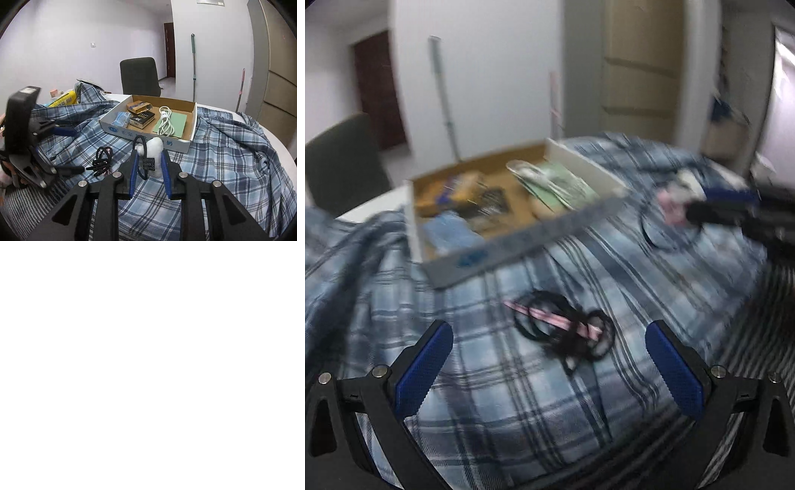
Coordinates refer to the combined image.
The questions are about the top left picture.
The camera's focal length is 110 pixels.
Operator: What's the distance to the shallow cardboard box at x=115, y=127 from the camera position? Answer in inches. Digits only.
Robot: 10.8
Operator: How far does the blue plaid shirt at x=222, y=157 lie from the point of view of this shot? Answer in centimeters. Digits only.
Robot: 20.6
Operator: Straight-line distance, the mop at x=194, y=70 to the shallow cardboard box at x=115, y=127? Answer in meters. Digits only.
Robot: 1.243
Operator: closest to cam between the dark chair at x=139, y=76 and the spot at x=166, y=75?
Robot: dark chair at x=139, y=76
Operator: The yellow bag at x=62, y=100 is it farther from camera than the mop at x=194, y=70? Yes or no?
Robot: No.
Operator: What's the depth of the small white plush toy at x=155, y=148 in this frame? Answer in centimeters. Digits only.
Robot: 11.8
